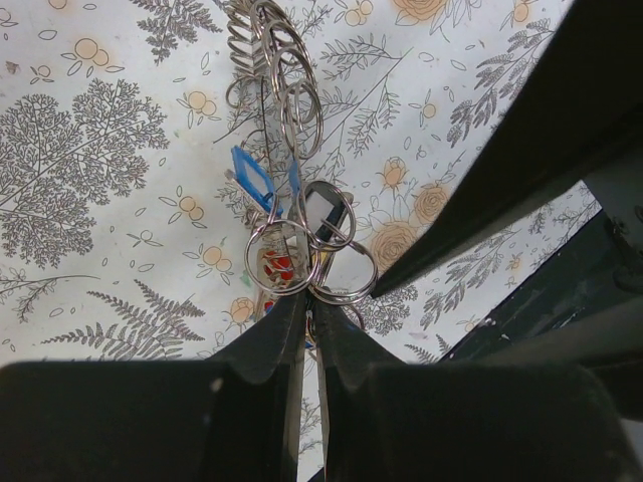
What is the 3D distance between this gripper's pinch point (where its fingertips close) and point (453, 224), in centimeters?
6.4

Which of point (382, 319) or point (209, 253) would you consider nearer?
point (209, 253)

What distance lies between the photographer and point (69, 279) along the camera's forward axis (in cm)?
23.6

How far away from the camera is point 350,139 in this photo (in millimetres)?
256

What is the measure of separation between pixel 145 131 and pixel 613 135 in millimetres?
220

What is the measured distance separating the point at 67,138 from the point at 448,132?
0.777ft

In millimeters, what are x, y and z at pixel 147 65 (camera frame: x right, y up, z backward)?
(-92, 98, -215)

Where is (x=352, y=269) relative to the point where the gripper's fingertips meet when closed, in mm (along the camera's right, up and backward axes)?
(29, 0, -134)

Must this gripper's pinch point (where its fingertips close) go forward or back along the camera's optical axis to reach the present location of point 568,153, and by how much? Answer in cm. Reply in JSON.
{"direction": "back", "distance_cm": 7.4}

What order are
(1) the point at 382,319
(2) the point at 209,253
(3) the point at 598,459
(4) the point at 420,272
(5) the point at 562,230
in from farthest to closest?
(5) the point at 562,230, (1) the point at 382,319, (2) the point at 209,253, (4) the point at 420,272, (3) the point at 598,459

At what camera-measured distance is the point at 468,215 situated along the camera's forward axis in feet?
0.327

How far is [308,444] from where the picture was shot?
0.319 metres

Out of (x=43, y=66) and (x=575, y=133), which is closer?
(x=575, y=133)

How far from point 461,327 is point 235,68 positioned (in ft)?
0.849

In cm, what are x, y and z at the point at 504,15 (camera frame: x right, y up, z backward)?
(12.7, 15.2, -25.8)

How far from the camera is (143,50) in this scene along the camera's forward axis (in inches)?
8.36

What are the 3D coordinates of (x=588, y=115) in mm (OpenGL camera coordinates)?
(50, 23, -70)

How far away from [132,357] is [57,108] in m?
0.158

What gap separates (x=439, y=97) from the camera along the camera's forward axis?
0.864 feet

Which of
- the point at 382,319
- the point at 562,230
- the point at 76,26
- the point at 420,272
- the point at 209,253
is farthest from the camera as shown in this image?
the point at 562,230

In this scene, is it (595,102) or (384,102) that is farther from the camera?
(384,102)

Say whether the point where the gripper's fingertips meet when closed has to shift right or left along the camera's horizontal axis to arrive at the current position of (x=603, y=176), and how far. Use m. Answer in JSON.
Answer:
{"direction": "right", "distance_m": 0.087}

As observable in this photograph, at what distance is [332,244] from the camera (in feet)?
0.441

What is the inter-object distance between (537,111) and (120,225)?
8.86 inches

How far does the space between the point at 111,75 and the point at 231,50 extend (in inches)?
2.64

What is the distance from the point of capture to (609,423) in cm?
3.1

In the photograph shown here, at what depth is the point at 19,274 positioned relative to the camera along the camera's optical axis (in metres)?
0.228
